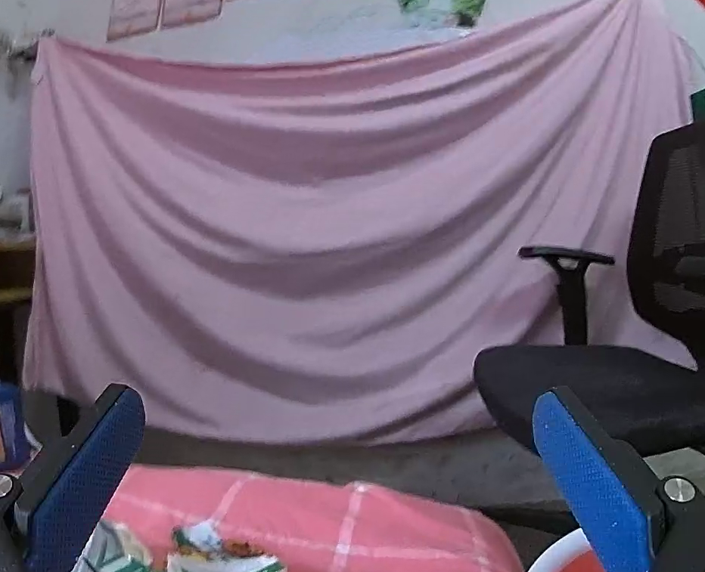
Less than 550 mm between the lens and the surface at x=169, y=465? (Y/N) N
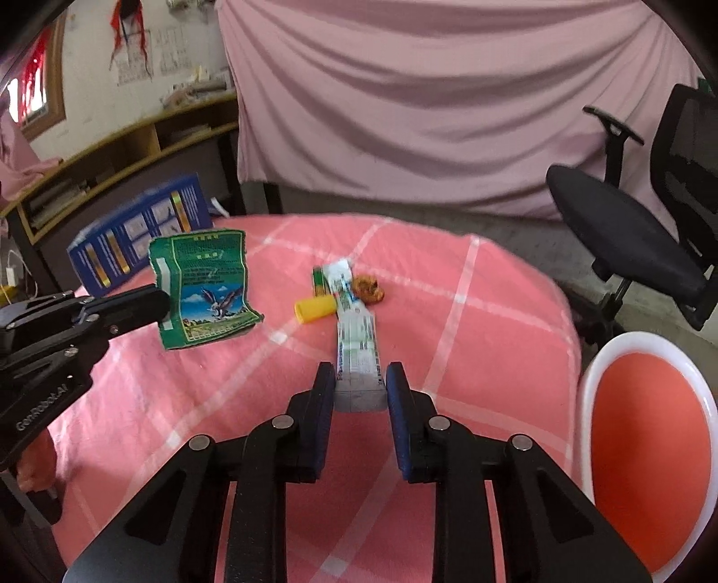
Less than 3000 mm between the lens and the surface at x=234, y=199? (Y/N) Y
